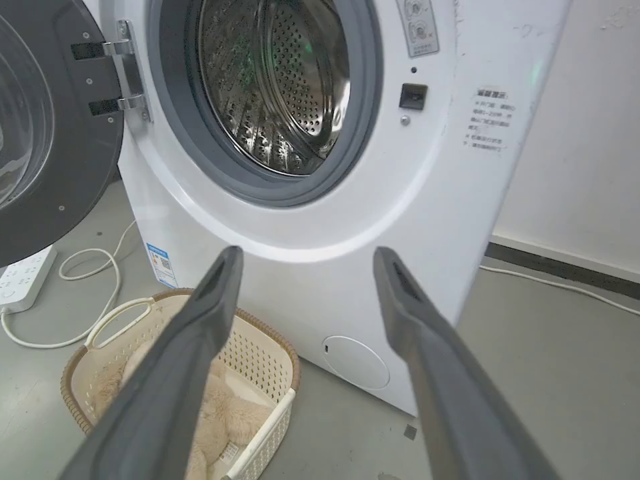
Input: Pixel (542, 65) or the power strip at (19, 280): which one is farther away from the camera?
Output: The power strip at (19, 280).
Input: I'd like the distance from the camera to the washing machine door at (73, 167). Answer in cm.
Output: Roughly 44.1 centimetres.
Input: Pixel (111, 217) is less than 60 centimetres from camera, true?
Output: Nope.
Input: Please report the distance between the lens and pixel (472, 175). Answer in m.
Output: Roughly 0.292 metres.
